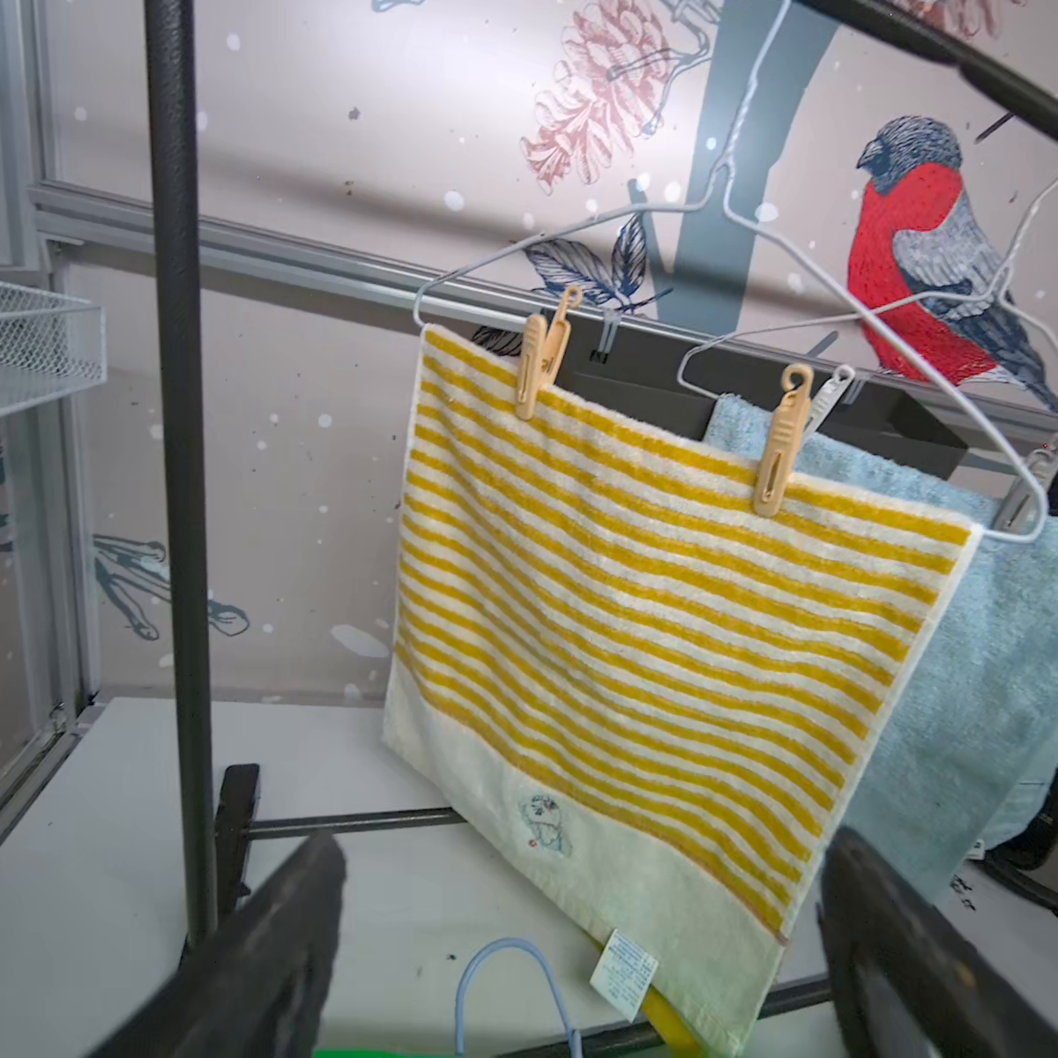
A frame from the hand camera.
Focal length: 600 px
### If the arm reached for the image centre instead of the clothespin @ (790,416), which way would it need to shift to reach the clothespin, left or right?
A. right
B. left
A

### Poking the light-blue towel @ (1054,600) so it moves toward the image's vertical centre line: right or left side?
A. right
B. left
A

